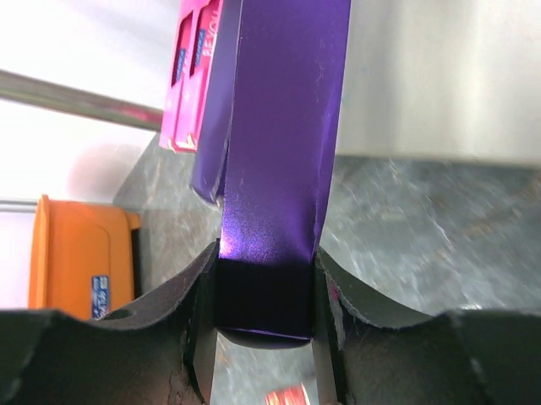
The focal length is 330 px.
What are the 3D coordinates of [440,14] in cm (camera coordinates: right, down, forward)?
(7.8, -8.6, 14.9)

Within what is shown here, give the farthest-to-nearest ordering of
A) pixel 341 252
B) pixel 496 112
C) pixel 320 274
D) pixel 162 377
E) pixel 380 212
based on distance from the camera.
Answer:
1. pixel 341 252
2. pixel 380 212
3. pixel 496 112
4. pixel 320 274
5. pixel 162 377

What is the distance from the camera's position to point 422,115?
0.15 meters

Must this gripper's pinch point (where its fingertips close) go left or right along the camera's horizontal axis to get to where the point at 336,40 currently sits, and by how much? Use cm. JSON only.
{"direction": "right", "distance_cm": 2.7}

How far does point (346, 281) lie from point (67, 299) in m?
0.57

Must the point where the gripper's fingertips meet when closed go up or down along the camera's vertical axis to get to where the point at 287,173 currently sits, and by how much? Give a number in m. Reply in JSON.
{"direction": "up", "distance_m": 0.032}

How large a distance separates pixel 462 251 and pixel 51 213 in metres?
0.61

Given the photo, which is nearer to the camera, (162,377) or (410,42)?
(162,377)

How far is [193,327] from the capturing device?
0.08 m

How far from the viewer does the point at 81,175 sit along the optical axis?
0.74 meters

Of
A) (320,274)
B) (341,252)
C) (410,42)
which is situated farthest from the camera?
(341,252)

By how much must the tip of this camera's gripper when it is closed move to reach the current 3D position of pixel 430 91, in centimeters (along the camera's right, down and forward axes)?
(7.6, -7.2, 0.1)

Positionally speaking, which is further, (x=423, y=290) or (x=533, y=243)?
(x=423, y=290)

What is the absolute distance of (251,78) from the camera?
4.78 inches

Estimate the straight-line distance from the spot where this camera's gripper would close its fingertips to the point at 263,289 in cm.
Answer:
3.1

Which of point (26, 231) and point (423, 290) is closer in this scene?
point (423, 290)

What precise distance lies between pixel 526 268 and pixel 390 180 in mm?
94

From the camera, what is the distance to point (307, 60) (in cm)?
12.0

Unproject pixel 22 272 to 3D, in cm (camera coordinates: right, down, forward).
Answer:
(-56.9, 15.9, 75.4)

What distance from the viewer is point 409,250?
0.719ft

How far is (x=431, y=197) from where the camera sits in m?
0.21

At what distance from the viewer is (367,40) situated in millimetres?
180

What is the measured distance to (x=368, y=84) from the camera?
0.581 feet

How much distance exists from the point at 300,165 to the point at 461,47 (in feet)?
0.30

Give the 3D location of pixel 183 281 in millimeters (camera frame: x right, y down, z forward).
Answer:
(-25, 23, 97)

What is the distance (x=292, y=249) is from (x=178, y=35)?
27.5cm

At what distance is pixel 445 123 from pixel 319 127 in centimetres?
6.4
